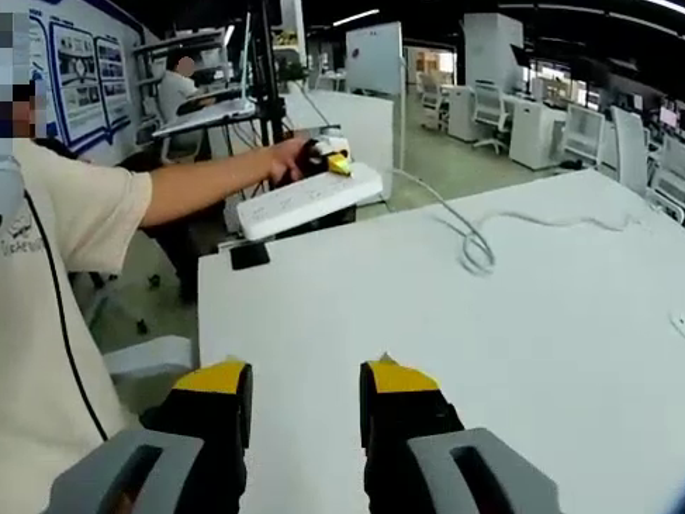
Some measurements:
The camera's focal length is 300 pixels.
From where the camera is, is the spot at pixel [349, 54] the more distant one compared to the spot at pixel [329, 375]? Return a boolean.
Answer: True
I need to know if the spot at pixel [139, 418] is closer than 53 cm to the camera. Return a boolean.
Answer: True
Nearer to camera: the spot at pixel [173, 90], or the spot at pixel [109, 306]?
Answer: The spot at pixel [109, 306].
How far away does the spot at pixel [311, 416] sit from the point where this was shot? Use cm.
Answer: 20 cm.
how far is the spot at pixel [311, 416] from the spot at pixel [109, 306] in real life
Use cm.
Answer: 161 cm.
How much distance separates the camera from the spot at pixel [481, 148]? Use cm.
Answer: 347 cm.
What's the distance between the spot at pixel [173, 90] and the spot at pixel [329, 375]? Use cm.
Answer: 236 cm.
